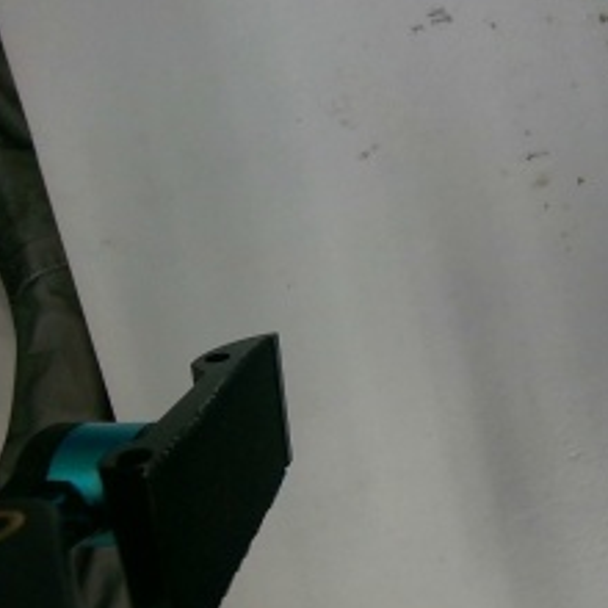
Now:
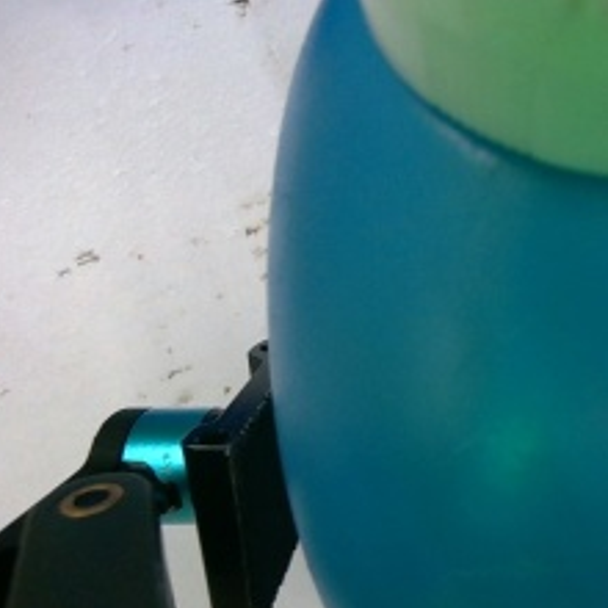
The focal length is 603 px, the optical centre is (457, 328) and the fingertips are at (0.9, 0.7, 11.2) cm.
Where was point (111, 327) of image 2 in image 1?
[470, 98]
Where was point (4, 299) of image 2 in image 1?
[360, 48]
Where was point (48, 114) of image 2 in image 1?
out of view
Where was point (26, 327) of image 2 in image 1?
[386, 83]
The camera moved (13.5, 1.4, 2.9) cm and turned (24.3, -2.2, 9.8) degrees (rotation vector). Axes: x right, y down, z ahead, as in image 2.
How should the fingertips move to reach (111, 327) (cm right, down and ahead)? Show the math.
Same point in image 1: (470, 98)
Lens distortion: small
Without the rotation = (470, 98) rotated by (-24.3, 2.2, -9.8) degrees = (476, 362)
Disparity in x = 476 - 111 = 365 px
Pixels from centre = 476 - 457 = 19 px
Depth = (focal length × move right - pixels from centre × move ahead) / disparity = (603 × 13.5 - 19 × 2.9) / 365 = (8140.5 - 55.1) / 365 = 8085.4 / 365 = 22.2 cm
Right of the camera = (x - centre x) × depth / focal length = (111 - 457) × 22.2 / 603 = -12.7 cm
Down from the camera = (y - centre y) × depth / focal length = (327 - 328) × 22.2 / 603 = 0.0 cm
Offset = (right, down, depth) - fingertips = (-12.7, 0.0, 22.2) - (0.9, 0.7, 11.2) = (-13.6, -0.7, 11.0) cm
Between the fingers? no
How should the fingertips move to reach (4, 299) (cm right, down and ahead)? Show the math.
Same point in image 1: (360, 48)
Lens distortion: small
Without the rotation = (360, 48) rotated by (-24.3, 2.2, -9.8) degrees = (370, 337)
Disparity in x = 370 - 4 = 366 px
Pixels from centre = 370 - 457 = -87 px
Depth = (focal length × move right - pixels from centre × move ahead) / disparity = (603 × 13.5 - (-87) × 2.9) / 366 = (8140.5 - (-252.3)) / 366 = 8392.8 / 366 = 22.9 cm
Right of the camera ≈ -17.4 cm
Down from the camera ≈ -1.1 cm
Offset = (right, down, depth) - fingertips = (-17.4, -1.1, 22.9) - (0.9, 0.7, 11.2) = (-18.3, -1.8, 11.7) cm
Between the fingers? no
